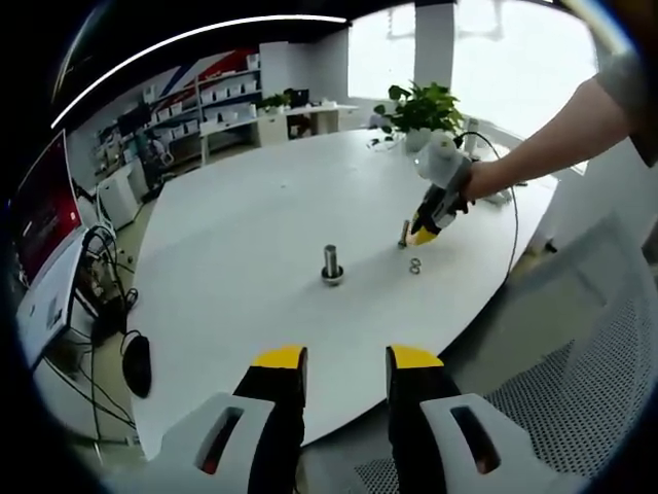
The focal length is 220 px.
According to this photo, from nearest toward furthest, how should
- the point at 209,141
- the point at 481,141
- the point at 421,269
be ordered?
1. the point at 421,269
2. the point at 481,141
3. the point at 209,141

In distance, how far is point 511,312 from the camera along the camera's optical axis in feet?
0.964

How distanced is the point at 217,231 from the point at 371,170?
0.529 m

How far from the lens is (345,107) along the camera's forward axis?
2.893 metres

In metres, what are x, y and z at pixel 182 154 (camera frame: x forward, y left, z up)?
(3.647, 3.689, 2.216)

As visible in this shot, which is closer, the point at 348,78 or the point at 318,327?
the point at 318,327

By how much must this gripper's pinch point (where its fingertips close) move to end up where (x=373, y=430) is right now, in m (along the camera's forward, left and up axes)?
(0.066, -0.039, -0.160)

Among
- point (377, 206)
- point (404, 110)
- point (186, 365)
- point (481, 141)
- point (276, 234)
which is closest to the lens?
point (186, 365)

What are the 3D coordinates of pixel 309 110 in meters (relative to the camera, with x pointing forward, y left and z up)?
(2.756, 0.490, 2.105)

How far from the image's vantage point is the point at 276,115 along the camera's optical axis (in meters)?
2.448

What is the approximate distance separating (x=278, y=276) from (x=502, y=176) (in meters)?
0.403

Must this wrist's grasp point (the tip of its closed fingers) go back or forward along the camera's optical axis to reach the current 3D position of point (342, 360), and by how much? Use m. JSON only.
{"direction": "forward", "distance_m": 0.134}

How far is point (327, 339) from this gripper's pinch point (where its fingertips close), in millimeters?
173

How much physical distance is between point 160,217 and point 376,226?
27.67 inches

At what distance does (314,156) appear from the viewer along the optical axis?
0.845 meters

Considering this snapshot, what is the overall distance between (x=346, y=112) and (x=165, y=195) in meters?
3.032

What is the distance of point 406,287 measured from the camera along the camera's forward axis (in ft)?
1.136

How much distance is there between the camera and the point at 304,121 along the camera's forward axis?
3.558 meters

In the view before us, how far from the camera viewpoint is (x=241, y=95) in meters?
3.607

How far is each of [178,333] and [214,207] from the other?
0.411m

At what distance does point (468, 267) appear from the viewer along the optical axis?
1.232 feet

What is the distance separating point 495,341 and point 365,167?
0.672 m

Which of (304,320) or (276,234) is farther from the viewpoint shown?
(276,234)

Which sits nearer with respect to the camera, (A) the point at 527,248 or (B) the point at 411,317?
(B) the point at 411,317

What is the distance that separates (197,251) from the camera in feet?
1.367

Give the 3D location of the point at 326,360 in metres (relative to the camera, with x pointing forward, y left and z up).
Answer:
(0.258, 0.021, -0.142)

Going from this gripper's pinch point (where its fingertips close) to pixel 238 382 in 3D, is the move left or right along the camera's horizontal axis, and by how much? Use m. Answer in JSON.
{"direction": "left", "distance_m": 0.137}
